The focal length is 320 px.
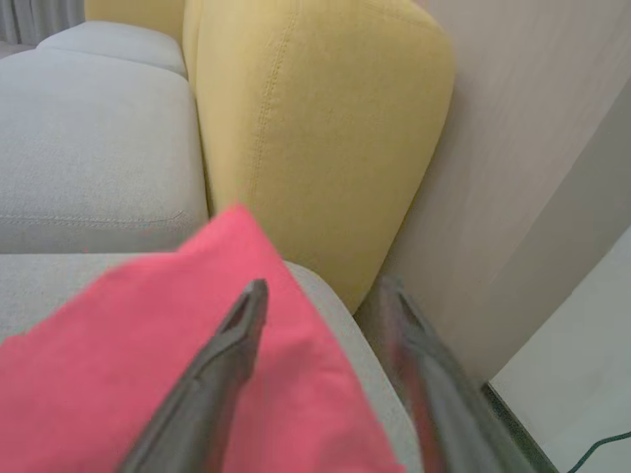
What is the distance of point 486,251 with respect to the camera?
0.434 m

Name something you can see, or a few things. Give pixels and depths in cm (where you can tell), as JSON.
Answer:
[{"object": "pale wall", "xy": [556, 132], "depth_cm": 34.9}, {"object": "garment", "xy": [162, 368]}]

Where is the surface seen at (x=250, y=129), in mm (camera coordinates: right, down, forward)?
(-86, -140, 440)

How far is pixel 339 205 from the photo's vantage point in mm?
480

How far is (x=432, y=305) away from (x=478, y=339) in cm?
8.5

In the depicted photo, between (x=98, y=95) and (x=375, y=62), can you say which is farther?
(x=98, y=95)

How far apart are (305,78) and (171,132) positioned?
500mm

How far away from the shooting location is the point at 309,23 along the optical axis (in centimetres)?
38.3

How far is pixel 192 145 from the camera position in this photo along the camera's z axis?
0.777 metres

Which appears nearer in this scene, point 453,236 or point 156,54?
point 453,236

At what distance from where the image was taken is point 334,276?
553mm

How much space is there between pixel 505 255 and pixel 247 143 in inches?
14.50

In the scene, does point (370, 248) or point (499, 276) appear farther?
point (370, 248)

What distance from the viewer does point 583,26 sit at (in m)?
0.327

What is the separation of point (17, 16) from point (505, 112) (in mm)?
3625

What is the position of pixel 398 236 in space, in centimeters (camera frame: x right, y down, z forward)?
(15.2, 0.0, 59.1)

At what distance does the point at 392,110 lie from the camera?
1.406 ft

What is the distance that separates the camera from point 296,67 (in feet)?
1.275
